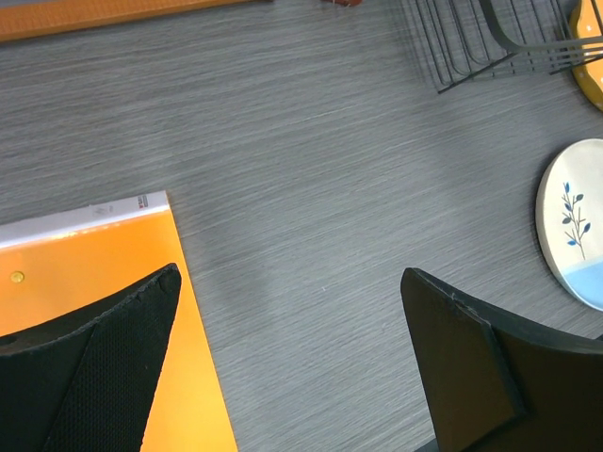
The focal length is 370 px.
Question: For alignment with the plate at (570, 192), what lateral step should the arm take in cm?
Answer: That's 32.1 cm right.

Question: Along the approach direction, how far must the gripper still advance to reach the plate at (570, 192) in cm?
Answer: Roughly 22.4 cm ahead of the tips.

